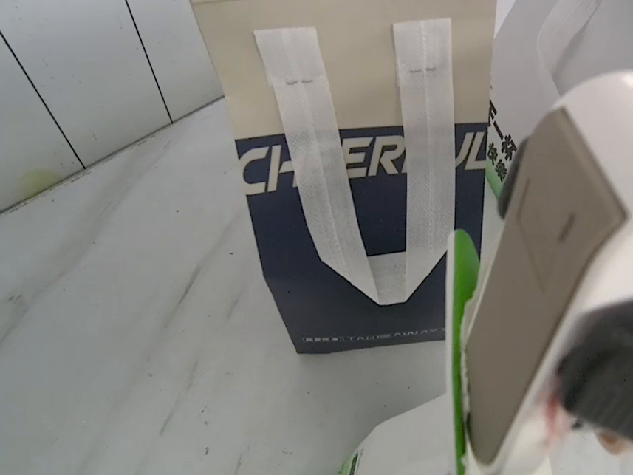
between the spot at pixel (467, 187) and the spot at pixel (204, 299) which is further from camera The spot at pixel (204, 299)
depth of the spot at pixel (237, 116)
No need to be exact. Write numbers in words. Two hundred thirty-nine millimetres
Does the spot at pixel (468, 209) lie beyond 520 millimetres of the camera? No
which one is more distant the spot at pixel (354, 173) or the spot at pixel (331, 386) The spot at pixel (331, 386)
